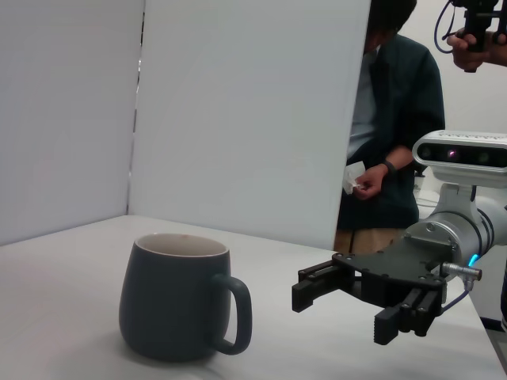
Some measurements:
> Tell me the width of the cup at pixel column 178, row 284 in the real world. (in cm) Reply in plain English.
The real-world width of the cup at pixel column 178, row 284 is close to 10.4 cm.
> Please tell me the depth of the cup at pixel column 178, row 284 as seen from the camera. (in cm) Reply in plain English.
The depth of the cup at pixel column 178, row 284 is 36.9 cm.
